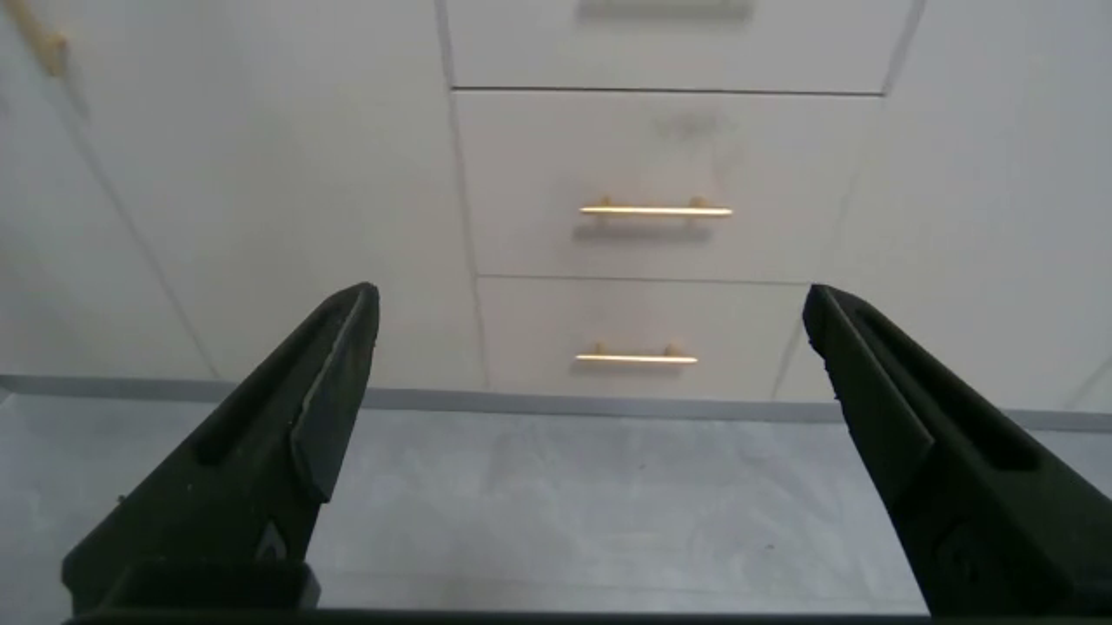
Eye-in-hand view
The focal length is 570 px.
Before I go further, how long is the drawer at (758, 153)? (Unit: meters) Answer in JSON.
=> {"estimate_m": 0.405}
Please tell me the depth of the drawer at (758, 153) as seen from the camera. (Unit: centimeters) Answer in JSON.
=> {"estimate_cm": 57.7}
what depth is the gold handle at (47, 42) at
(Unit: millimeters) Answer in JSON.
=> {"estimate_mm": 527}
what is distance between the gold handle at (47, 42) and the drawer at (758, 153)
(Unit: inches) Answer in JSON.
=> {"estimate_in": 27.1}
